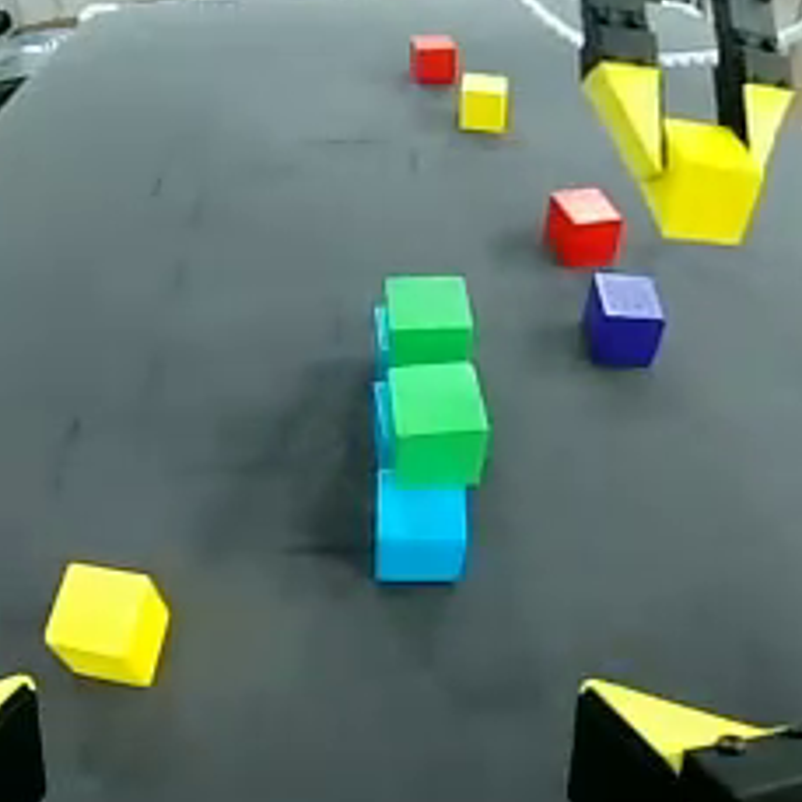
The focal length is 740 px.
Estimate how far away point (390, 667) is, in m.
0.244
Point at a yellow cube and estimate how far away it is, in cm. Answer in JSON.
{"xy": [110, 614], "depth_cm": 23.2}
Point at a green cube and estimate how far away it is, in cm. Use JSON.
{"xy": [436, 404], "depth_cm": 24.1}
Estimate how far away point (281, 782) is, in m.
0.220
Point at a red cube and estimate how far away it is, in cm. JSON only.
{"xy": [586, 222], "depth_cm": 35.1}
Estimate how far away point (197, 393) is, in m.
0.333
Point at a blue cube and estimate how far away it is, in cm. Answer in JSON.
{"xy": [422, 520], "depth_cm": 24.6}
